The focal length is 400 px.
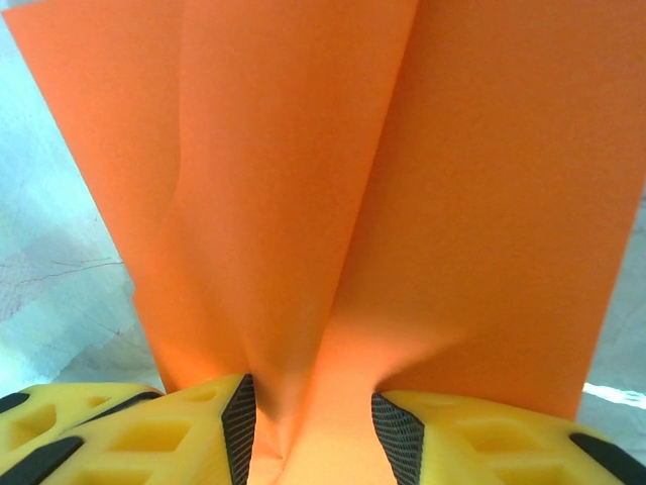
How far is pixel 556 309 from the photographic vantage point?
64 mm

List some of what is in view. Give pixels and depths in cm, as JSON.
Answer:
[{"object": "paper", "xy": [353, 152], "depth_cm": 6.1}]

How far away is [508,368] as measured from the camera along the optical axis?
0.072 meters

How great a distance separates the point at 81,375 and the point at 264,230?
95mm

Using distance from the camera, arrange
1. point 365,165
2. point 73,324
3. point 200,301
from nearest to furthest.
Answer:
point 365,165
point 200,301
point 73,324

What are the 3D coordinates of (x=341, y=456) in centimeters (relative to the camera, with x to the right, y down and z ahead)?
(0.6, 5.2, 9.7)

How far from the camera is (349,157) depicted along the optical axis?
0.200 ft

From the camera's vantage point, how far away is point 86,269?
8.8 centimetres

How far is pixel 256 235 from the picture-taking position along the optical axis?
0.071m

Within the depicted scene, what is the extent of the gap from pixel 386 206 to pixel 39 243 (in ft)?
0.254

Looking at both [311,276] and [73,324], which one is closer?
[311,276]

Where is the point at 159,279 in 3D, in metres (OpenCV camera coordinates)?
(-0.034, 0.008, 0.086)

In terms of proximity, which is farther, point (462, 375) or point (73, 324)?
point (73, 324)

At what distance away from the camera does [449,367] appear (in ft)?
0.245

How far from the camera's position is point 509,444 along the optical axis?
6.7cm

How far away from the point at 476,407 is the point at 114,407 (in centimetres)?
8.1

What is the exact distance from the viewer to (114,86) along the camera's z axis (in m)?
0.065

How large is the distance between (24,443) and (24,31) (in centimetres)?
9.0
